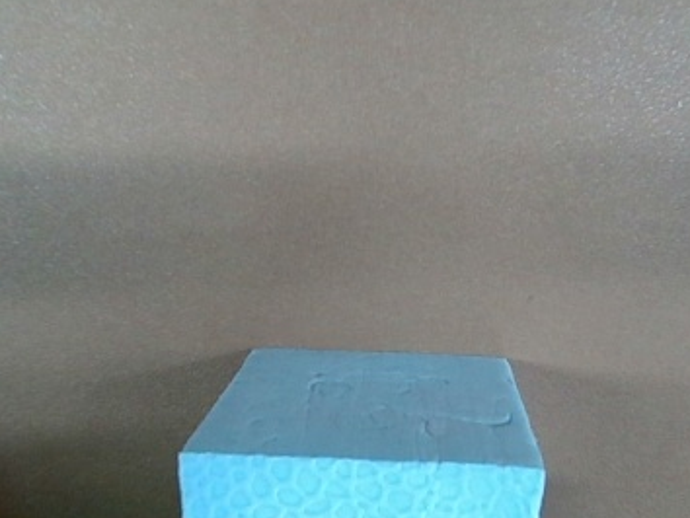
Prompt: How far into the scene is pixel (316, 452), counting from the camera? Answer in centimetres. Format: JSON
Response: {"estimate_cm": 12.2}

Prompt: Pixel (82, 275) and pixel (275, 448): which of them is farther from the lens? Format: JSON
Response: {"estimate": "pixel (82, 275)"}

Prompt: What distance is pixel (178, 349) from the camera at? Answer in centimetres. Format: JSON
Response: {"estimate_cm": 18.1}

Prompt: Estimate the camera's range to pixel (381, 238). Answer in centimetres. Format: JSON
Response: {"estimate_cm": 17.2}

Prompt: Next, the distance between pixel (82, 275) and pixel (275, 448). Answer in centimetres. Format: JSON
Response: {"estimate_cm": 8.0}

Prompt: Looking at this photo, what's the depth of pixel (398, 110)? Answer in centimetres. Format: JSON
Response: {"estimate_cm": 16.7}

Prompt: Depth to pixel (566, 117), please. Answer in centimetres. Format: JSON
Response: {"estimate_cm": 16.5}

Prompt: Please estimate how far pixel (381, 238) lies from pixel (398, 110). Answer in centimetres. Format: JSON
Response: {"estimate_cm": 2.9}

